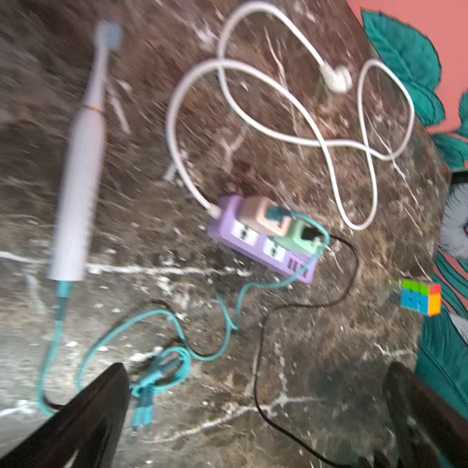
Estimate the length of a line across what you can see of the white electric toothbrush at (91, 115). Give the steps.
Actual size: about 21.9 cm
Edges: (65, 281), (106, 21)
Size in the image = sqrt((106 - 65)^2 + (281 - 21)^2) = 263 px
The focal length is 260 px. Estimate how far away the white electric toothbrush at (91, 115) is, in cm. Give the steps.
Depth = focal length * actual size / size in the image = 260 * 21.9 / 263 = 21.7 cm
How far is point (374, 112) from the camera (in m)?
0.50
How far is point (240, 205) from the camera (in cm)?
28.8
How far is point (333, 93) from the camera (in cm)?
42.6
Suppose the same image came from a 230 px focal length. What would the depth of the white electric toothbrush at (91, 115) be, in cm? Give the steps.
Depth = focal length * actual size / size in the image = 230 * 21.9 / 263 = 19.2 cm
